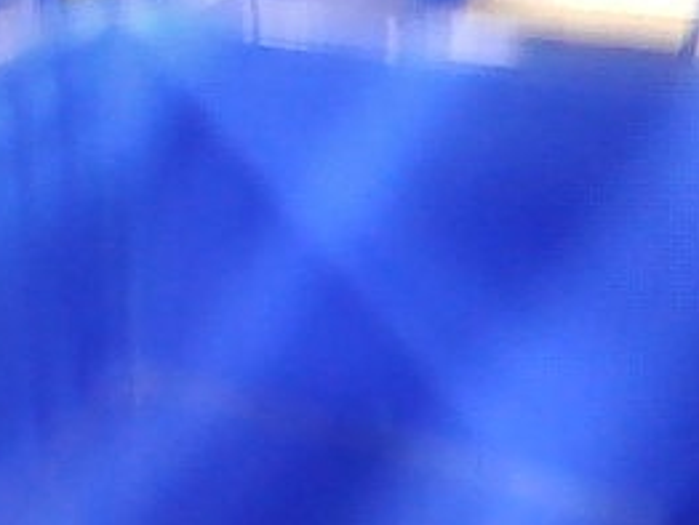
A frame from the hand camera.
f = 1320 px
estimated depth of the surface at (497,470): 0.492m
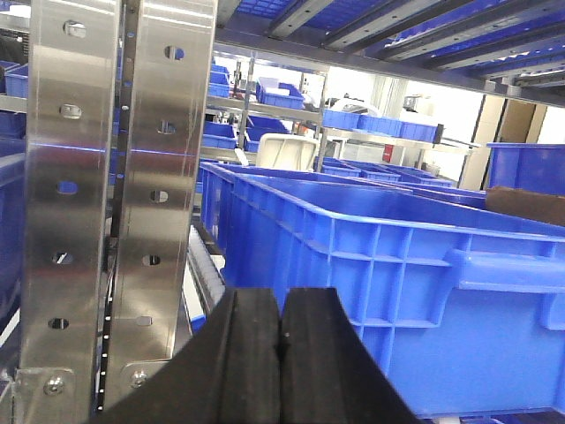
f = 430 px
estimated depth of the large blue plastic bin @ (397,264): 0.333m
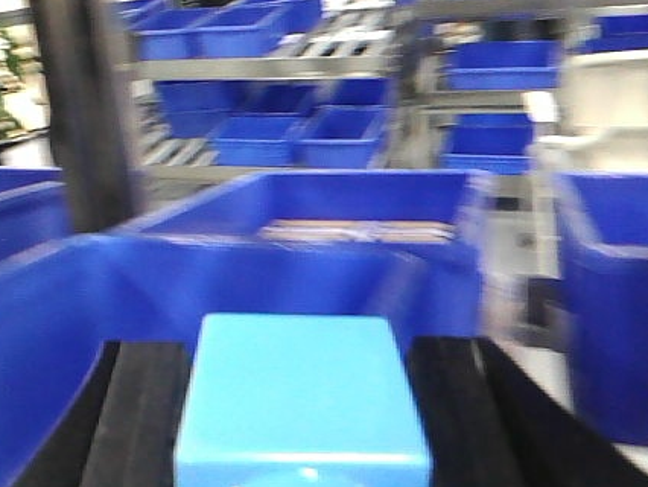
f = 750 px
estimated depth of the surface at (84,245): 0.673m
